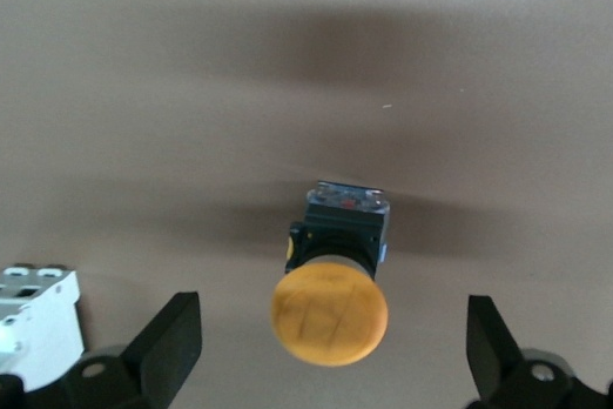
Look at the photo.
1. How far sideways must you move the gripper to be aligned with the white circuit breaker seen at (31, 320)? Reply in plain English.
That's 14.1 centimetres to the left.
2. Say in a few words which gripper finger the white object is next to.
the left finger
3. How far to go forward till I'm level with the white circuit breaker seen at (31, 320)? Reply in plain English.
Looks like 3.8 centimetres.
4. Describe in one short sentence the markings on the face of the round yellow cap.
It has faint, darker streaks across its face.
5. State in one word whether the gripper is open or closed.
Open
